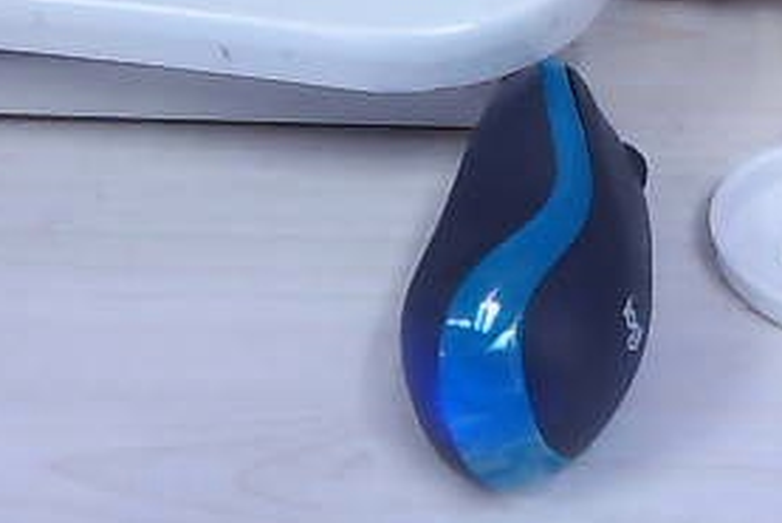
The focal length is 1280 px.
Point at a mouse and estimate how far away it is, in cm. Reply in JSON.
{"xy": [529, 295], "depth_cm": 23.9}
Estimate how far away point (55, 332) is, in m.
0.299
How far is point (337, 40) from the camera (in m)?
0.294
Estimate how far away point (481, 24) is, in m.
0.296
